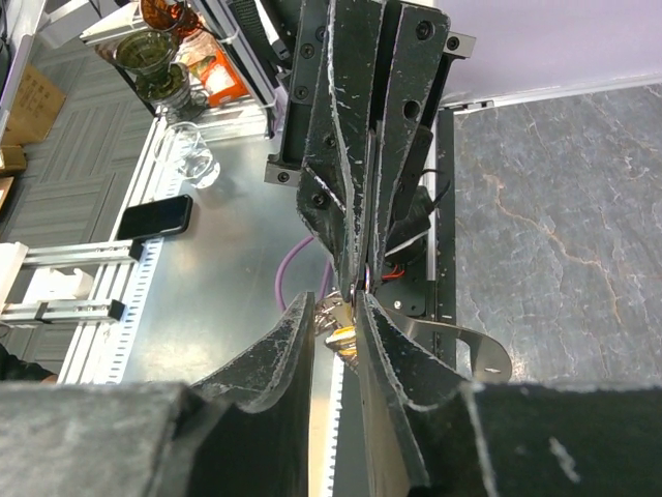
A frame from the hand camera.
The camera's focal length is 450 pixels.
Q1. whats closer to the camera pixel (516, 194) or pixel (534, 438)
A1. pixel (534, 438)

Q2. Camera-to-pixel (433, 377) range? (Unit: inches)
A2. 3.1

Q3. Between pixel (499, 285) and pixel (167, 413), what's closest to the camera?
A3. pixel (167, 413)

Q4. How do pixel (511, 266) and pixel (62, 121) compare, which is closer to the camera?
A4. pixel (511, 266)

